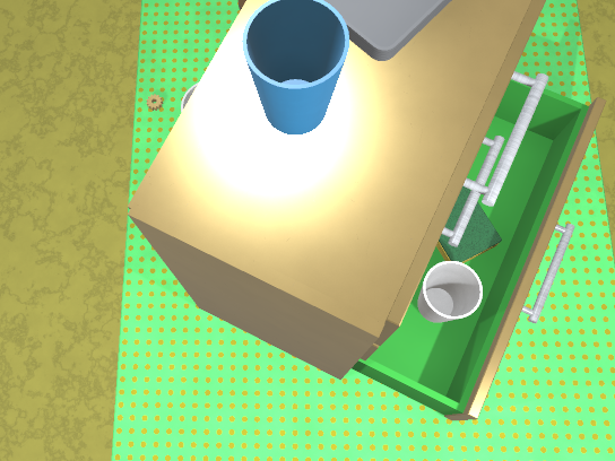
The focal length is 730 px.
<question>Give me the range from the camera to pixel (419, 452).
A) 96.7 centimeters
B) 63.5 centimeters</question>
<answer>A</answer>
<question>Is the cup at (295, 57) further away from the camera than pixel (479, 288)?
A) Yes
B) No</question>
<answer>B</answer>
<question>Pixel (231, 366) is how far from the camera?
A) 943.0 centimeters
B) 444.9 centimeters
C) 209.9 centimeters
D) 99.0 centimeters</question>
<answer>D</answer>
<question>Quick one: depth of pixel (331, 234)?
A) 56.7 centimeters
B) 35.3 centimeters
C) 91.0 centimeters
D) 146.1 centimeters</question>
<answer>A</answer>
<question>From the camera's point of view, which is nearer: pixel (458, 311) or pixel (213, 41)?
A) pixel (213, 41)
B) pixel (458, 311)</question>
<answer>B</answer>
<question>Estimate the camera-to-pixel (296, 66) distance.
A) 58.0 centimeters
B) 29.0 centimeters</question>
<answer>A</answer>
